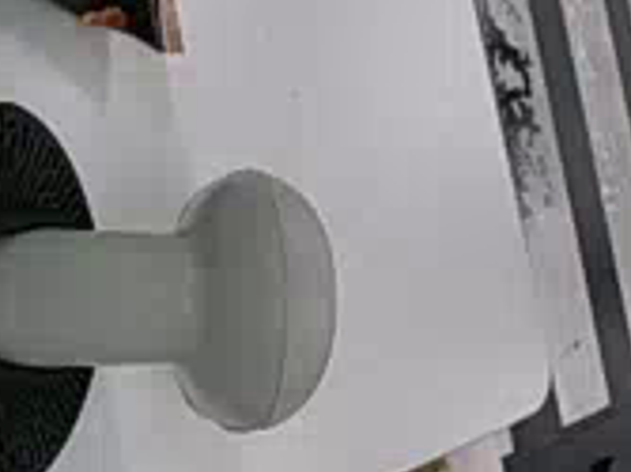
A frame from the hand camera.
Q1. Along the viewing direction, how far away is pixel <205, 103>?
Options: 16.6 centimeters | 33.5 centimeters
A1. 33.5 centimeters

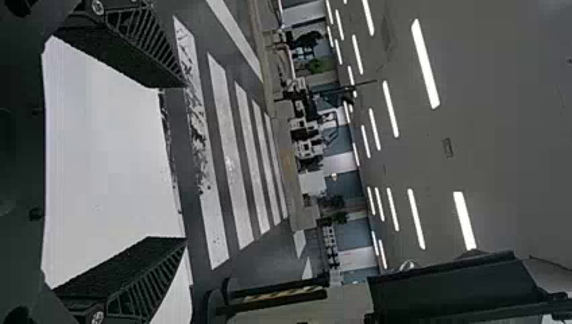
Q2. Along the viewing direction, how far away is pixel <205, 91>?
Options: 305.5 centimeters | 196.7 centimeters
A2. 305.5 centimeters

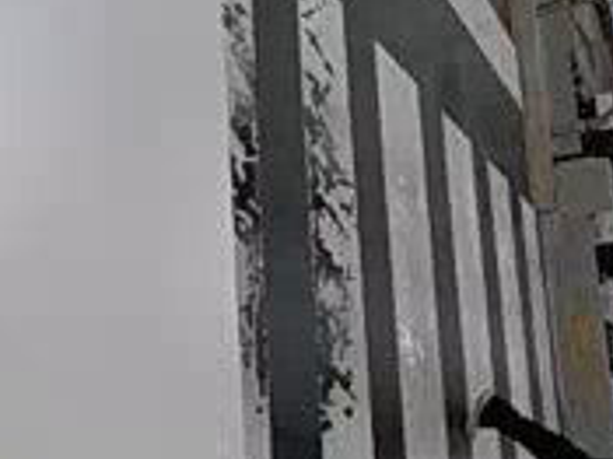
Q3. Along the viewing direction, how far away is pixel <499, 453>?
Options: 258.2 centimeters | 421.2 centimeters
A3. 421.2 centimeters

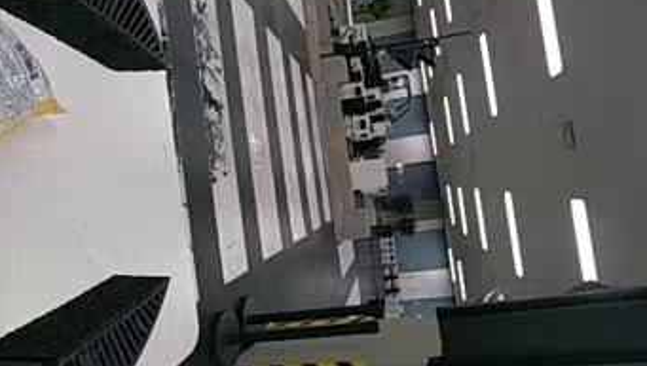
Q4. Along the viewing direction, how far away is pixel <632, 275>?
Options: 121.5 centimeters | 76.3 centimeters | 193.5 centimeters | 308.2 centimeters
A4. 308.2 centimeters

